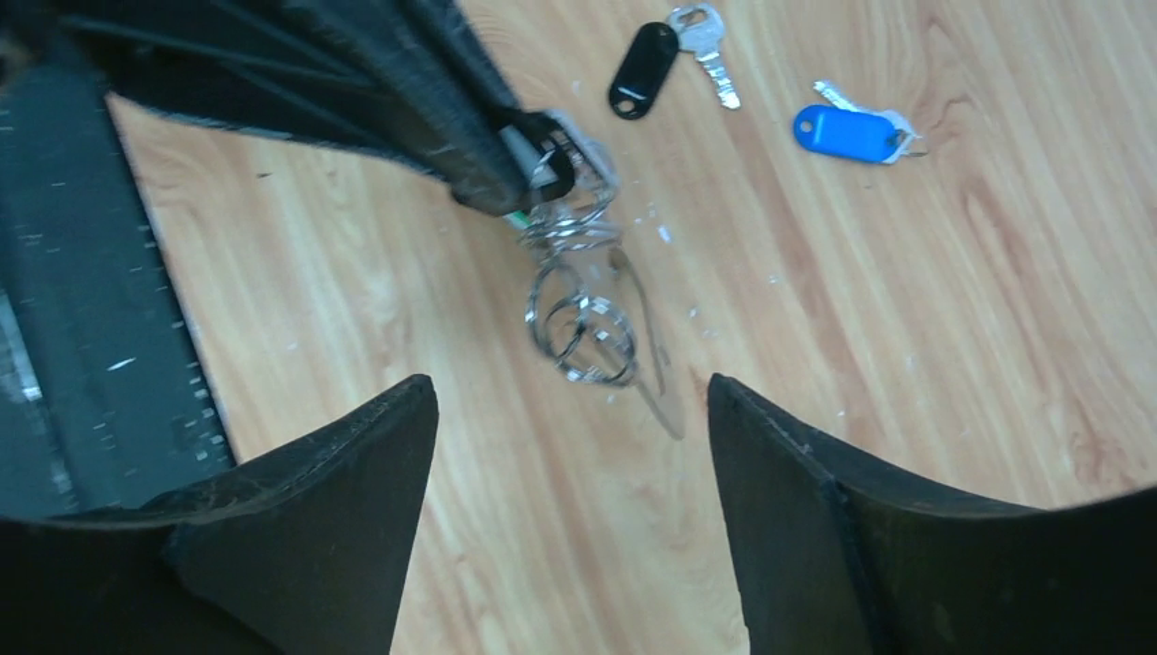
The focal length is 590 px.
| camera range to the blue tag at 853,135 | 26.9 cm |
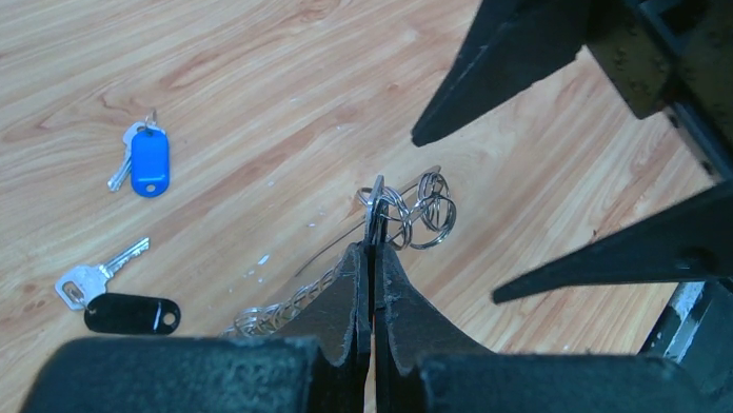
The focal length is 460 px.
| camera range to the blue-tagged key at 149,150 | 29.2 cm |
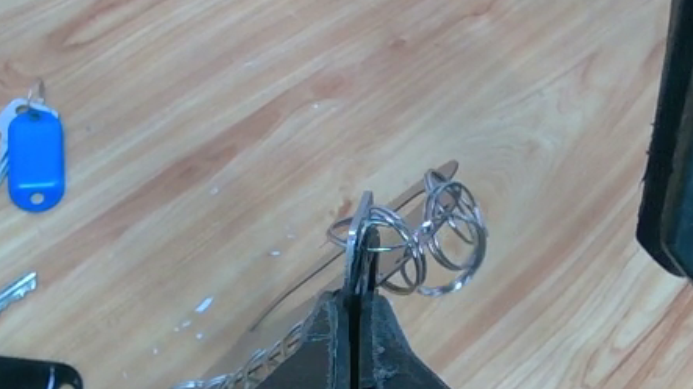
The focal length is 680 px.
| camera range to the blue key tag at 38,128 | 29.6 cm |
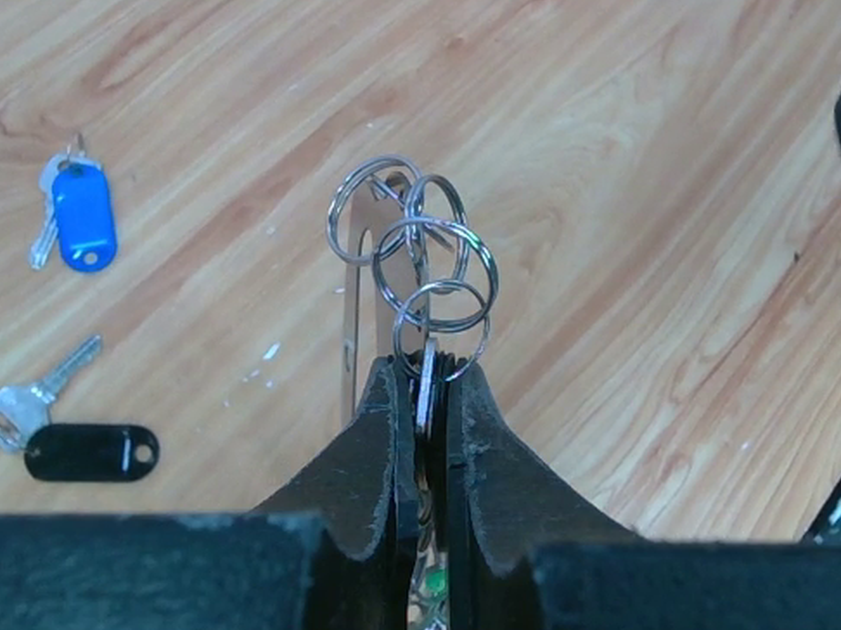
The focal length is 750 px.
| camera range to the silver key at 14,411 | 28.5 cm |
